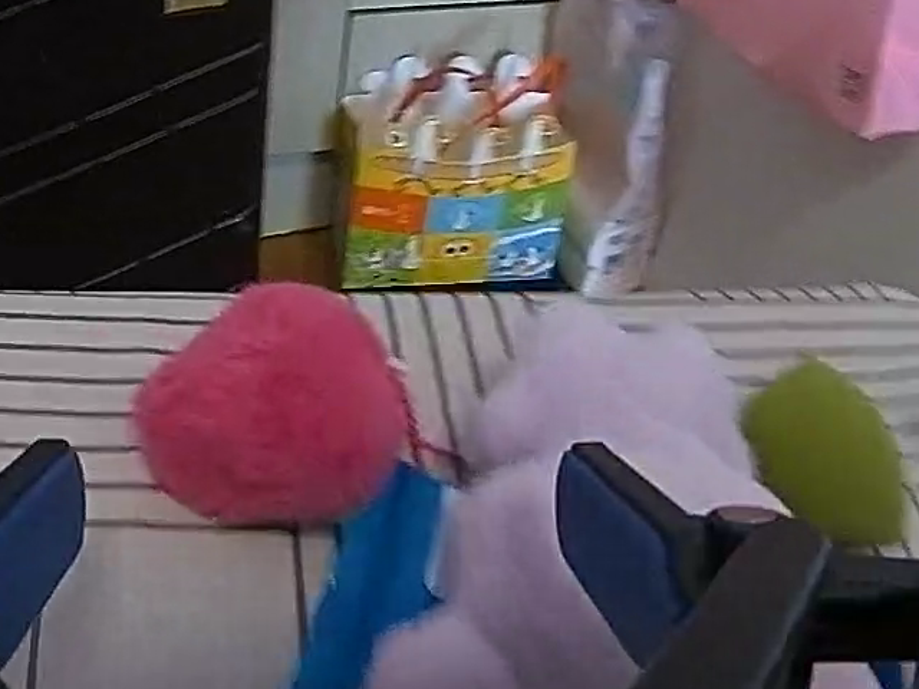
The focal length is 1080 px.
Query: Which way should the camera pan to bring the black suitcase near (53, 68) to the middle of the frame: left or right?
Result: left
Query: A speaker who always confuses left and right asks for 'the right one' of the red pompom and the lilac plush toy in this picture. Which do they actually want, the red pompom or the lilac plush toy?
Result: the red pompom
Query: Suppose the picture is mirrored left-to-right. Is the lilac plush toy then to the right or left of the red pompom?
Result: left
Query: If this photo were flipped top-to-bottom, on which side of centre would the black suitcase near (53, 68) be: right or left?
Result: left
